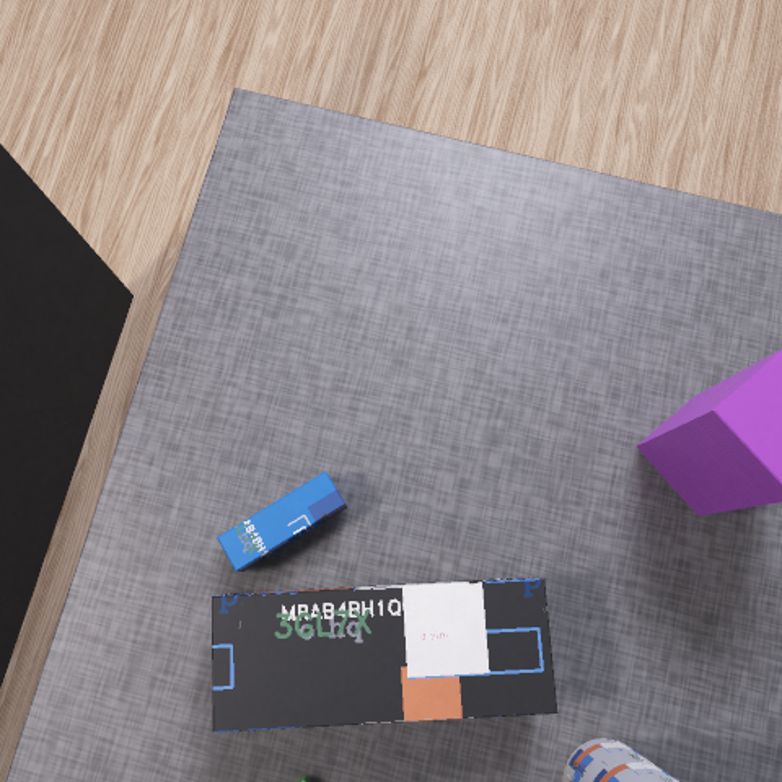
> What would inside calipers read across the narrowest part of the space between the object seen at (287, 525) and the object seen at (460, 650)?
Approx. 0.013 m
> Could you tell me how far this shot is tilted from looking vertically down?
Approx. 13 degrees
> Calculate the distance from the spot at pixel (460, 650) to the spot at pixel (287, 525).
Approx. 0.129 m
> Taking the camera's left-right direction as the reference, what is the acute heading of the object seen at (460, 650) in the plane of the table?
Approx. 3 degrees
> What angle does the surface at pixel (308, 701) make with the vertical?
Approx. 90 degrees
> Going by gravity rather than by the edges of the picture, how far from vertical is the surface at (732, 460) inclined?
Approx. 0 degrees
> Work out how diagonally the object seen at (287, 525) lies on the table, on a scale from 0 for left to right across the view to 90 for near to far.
Approx. 32 degrees
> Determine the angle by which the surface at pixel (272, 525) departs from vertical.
Approx. 90 degrees
